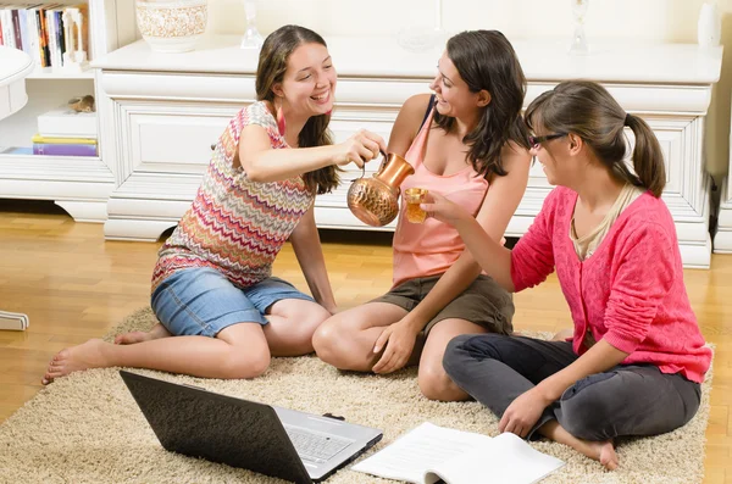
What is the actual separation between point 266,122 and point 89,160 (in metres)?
1.53

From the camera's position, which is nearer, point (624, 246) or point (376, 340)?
point (624, 246)

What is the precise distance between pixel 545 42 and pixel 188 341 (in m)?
1.92

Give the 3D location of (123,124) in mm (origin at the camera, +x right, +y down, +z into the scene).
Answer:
(-786, -380, 3609)

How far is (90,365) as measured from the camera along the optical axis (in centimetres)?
252

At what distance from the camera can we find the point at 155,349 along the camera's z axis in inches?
98.3

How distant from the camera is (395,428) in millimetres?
2229

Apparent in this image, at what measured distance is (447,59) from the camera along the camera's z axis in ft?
7.84

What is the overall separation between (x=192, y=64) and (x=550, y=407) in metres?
1.86

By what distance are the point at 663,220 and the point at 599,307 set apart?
210 mm

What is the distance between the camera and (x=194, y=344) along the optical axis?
8.11 feet

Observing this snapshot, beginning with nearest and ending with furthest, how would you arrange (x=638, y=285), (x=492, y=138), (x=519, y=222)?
1. (x=638, y=285)
2. (x=492, y=138)
3. (x=519, y=222)

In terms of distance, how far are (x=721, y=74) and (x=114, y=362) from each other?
2.32 meters

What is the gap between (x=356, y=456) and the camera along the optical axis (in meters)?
2.10

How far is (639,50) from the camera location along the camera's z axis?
3.62 metres

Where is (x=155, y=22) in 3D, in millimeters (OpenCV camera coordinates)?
(-688, -718, 3637)

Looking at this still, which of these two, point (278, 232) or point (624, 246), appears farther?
point (278, 232)

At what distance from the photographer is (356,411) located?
2.31 m

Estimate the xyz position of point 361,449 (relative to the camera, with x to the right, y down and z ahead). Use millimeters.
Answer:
(-8, 392, 2102)

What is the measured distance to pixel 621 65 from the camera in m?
3.37

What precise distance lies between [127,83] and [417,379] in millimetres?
1614

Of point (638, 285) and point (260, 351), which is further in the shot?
point (260, 351)

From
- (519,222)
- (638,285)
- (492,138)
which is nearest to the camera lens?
(638,285)
